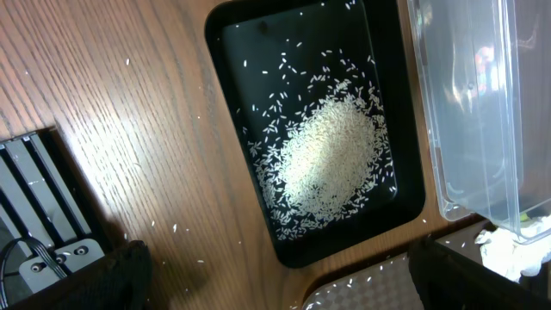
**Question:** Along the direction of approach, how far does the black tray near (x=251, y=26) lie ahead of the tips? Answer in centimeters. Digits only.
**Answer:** 23.5

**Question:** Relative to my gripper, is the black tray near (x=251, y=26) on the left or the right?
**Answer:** left

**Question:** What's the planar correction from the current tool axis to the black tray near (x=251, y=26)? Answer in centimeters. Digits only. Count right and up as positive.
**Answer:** [-2.6, 6.6]

